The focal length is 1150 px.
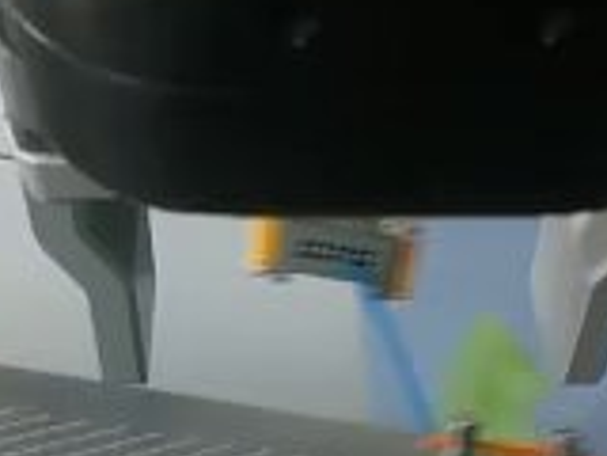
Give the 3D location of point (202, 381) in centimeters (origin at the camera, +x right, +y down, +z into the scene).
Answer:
(-10.2, 15.6, 115.7)

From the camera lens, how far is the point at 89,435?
1.970ft

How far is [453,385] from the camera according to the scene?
710mm

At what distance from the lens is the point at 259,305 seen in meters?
1.145

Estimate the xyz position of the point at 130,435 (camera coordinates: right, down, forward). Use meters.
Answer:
(-0.093, 0.111, 0.611)

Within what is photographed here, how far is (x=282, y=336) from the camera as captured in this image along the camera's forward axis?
3.788ft

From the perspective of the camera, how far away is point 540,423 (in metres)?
0.912

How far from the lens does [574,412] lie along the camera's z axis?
0.920m

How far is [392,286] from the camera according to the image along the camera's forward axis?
447 mm

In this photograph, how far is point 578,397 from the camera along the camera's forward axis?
93.2 cm

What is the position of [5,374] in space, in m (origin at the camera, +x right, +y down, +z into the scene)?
(-0.172, 0.084, 0.655)

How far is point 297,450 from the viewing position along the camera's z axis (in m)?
0.640
